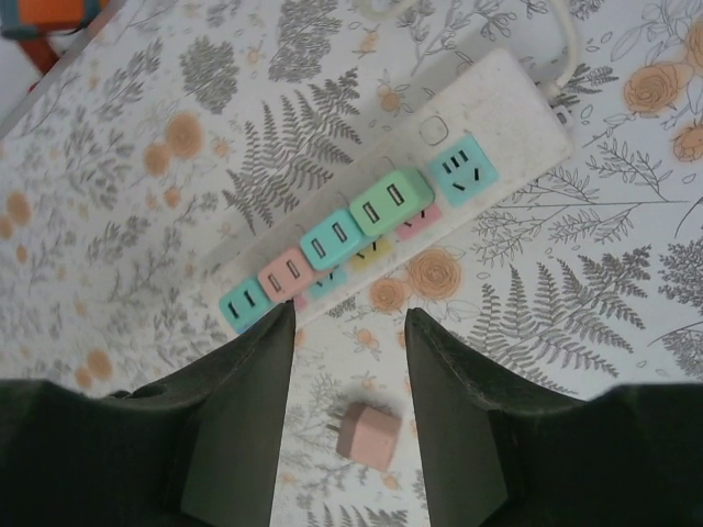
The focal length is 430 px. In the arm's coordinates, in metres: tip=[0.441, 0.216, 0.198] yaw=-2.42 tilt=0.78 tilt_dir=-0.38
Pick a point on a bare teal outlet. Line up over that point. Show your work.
Bare teal outlet: at (465, 170)
Where the gripper would land: (455, 245)
Offset right in the image ≈ 0.009 m
Offset up in the image ≈ 0.052 m
Image right, in the arm's axes = (cos(yaw), sin(yaw)) = (cos(-2.42), sin(-2.42)) = (-0.751, -0.661)
Image up, in the arm's axes = (-sin(yaw), cos(yaw)) = (0.661, -0.751)
Move = offset right · image right + offset up · image up = 0.009 · (-0.751, -0.661) + 0.052 · (0.661, -0.751) = (0.028, -0.045) m
New position = tip + move = (0.441, 0.216) + (0.028, -0.045) = (0.469, 0.171) m
Distance to move = √(0.028² + (-0.045)²) = 0.053 m
Already lined up (within 0.02 m)? 0.053 ≥ 0.02, so no
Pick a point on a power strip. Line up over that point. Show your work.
Power strip: at (484, 105)
Where the gripper would land: (455, 245)
Offset right in the image ≈ 0.020 m
Offset up in the image ≈ 0.090 m
Image right, in the arm's axes = (cos(yaw), sin(yaw)) = (cos(-2.42), sin(-2.42)) = (-0.751, -0.661)
Image up, in the arm's axes = (-sin(yaw), cos(yaw)) = (0.661, -0.751)
Move = offset right · image right + offset up · image up = 0.020 · (-0.751, -0.661) + 0.090 · (0.661, -0.751) = (0.044, -0.081) m
New position = tip + move = (0.441, 0.216) + (0.044, -0.081) = (0.485, 0.135) m
Distance to move = √(0.044² + (-0.081)²) = 0.092 m
Already lined up (within 0.02 m)? 0.092 ≥ 0.02, so no
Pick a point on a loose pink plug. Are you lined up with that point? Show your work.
Loose pink plug: at (370, 435)
Where the gripper would land: (455, 245)
Offset right in the image ≈ -0.055 m
Offset up in the image ≈ -0.154 m
Image right, in the arm's axes = (cos(yaw), sin(yaw)) = (cos(-2.42), sin(-2.42)) = (-0.751, -0.661)
Image up, in the arm's axes = (-sin(yaw), cos(yaw)) = (0.661, -0.751)
Move = offset right · image right + offset up · image up = -0.055 · (-0.751, -0.661) + (-0.154) · (0.661, -0.751) = (-0.060, 0.152) m
New position = tip + move = (0.441, 0.216) + (-0.060, 0.152) = (0.381, 0.368) m
Distance to move = √((-0.060)² + 0.152²) = 0.163 m
Lined up (within 0.02 m)? 0.163 ≥ 0.02, so no
